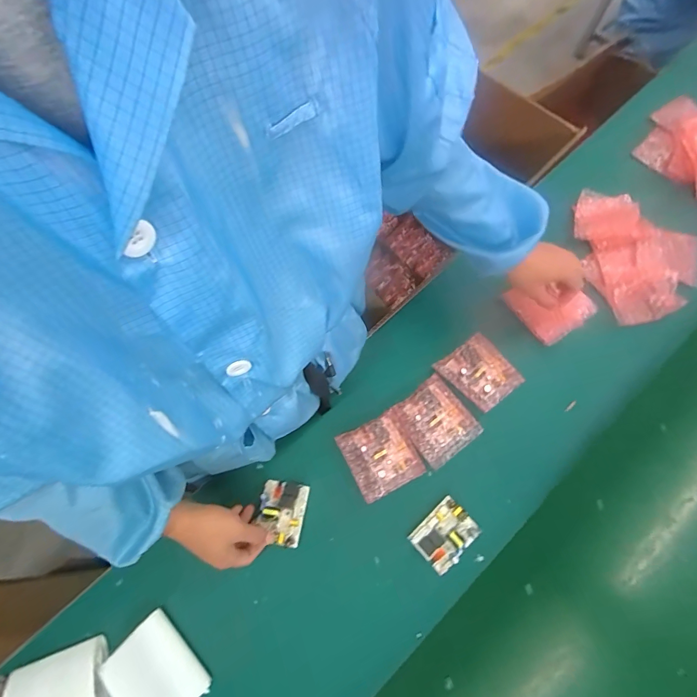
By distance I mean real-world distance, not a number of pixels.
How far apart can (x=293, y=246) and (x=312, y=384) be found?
0.184 meters

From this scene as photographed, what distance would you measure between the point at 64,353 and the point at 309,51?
214 millimetres

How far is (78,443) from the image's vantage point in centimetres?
22.4

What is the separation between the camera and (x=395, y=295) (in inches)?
34.75

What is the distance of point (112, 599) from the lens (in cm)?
52.6

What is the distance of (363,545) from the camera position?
538mm

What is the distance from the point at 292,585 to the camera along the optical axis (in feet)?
1.744

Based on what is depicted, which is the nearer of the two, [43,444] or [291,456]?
[43,444]

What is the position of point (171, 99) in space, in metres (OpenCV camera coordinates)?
(-0.075, -0.106, 0.165)

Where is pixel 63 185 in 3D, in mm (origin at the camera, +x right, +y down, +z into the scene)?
(-123, -70, 167)

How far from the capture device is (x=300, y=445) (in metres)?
0.594

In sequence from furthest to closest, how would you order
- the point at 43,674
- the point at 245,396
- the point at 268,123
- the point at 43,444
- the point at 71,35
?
the point at 43,674 > the point at 245,396 > the point at 268,123 > the point at 43,444 > the point at 71,35

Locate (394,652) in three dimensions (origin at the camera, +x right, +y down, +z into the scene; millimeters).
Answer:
(59, 388, 491)

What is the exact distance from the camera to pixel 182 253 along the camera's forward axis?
0.715ft

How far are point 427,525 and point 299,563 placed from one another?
0.611 feet

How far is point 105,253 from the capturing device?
19.6cm

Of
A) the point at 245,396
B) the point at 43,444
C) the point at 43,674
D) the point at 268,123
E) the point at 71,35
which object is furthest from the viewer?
the point at 43,674

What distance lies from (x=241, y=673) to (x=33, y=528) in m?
1.017

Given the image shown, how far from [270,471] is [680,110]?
3.176 ft

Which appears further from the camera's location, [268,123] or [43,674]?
[43,674]

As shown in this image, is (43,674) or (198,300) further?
(43,674)

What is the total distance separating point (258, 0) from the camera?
0.603 feet

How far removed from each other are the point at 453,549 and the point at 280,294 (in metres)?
0.424
